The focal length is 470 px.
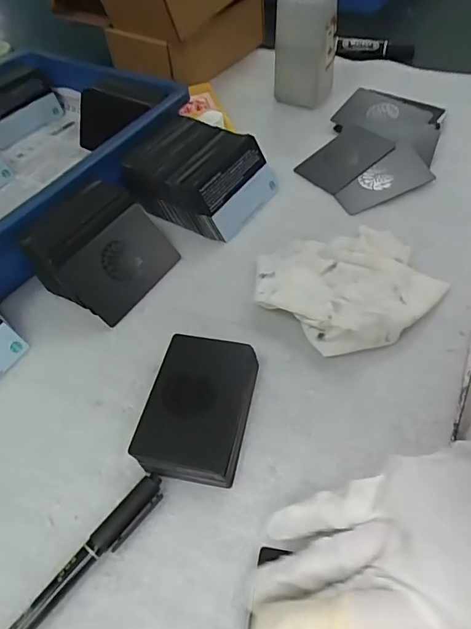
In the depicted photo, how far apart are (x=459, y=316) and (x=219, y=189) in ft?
0.681

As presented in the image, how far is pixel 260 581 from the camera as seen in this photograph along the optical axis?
0.751 feet

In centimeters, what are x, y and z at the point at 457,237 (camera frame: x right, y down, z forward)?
(17.9, -6.2, 37.7)

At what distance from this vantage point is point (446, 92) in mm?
485

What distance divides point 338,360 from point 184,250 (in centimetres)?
16.2

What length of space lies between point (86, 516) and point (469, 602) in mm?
194

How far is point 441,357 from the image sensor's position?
31.2 cm

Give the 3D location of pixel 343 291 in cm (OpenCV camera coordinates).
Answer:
(7.7, -1.6, 33.2)

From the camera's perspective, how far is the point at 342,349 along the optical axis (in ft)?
1.021

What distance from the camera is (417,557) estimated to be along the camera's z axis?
0.665ft

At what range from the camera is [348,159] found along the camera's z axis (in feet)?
1.434

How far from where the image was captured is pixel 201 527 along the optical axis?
10.03 inches

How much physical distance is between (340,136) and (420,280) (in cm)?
19.3

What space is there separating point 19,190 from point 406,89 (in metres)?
0.410

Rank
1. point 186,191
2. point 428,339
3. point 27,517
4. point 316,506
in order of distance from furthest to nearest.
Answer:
point 186,191 → point 428,339 → point 27,517 → point 316,506

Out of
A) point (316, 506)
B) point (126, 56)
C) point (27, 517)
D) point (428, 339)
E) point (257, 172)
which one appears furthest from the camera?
point (126, 56)

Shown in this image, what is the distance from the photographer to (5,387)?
1.043 feet

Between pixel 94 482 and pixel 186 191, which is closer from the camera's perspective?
pixel 94 482

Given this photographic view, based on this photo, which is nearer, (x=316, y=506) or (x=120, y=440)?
(x=316, y=506)

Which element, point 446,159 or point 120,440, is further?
point 446,159

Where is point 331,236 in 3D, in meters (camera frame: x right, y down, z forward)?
(0.079, -0.064, 0.386)

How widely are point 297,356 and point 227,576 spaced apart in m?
0.140

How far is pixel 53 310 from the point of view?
0.360 metres
